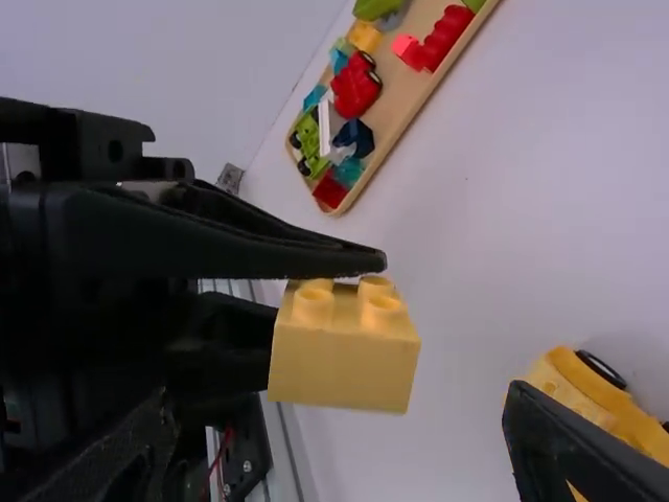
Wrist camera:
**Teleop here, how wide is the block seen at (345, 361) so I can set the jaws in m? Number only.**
0.033

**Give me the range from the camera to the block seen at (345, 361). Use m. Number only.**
0.092

